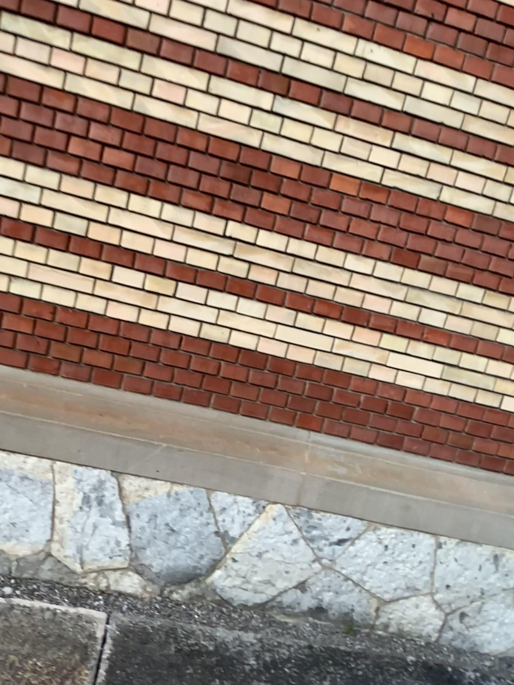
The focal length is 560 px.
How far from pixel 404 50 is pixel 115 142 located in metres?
1.16

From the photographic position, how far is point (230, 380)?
2375 millimetres

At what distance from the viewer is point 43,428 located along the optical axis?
2.24 meters

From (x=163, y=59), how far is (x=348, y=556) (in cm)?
217

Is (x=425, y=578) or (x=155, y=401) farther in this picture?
(x=425, y=578)

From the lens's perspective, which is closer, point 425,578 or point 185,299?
point 185,299

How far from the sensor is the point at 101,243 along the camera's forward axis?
2.20m

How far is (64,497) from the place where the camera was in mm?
2281

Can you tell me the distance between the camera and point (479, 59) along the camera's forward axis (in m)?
2.21

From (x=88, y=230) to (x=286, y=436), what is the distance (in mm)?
1173

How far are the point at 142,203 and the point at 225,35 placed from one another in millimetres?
695

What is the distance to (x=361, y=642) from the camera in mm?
2447

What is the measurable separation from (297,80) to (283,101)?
0.09m

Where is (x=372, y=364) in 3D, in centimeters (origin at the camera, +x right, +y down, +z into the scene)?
(50, 12, 242)

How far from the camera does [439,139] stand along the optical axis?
88.7 inches

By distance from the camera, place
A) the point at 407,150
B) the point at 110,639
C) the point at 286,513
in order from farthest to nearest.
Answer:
the point at 286,513 > the point at 407,150 > the point at 110,639

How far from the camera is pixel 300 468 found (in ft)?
7.86

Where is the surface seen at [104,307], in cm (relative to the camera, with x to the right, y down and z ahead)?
(-61, -11, 226)

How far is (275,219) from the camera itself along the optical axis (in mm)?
2258

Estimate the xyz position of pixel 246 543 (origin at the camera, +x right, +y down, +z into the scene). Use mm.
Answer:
(-42, 886, 2400)

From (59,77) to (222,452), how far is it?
1572 millimetres

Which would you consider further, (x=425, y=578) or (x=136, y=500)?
(x=425, y=578)

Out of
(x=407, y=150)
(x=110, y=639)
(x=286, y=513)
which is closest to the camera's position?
(x=110, y=639)
